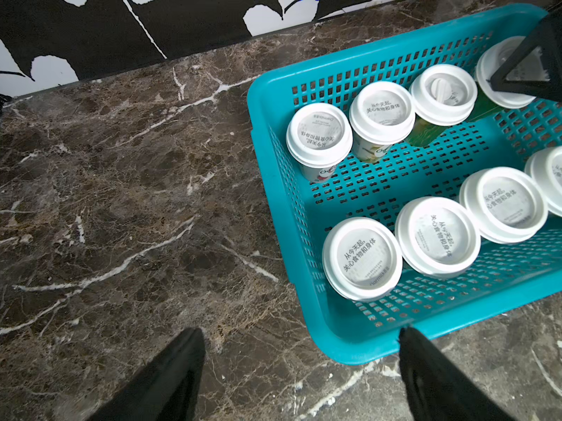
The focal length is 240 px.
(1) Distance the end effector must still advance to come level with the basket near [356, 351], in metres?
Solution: Close to 0.040 metres.
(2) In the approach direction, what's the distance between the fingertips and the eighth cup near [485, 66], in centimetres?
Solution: The eighth cup near [485, 66] is 23.4 centimetres ahead.
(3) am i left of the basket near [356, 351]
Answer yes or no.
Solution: Yes.
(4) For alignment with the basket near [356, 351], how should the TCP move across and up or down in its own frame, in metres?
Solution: Shift 0.038 metres to the right and 0.070 metres down.
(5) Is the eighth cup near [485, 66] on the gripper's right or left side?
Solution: Right, that's it.
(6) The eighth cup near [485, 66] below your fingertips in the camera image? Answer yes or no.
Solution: No.
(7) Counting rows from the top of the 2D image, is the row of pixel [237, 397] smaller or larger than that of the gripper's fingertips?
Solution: The row number is larger for pixel [237, 397].
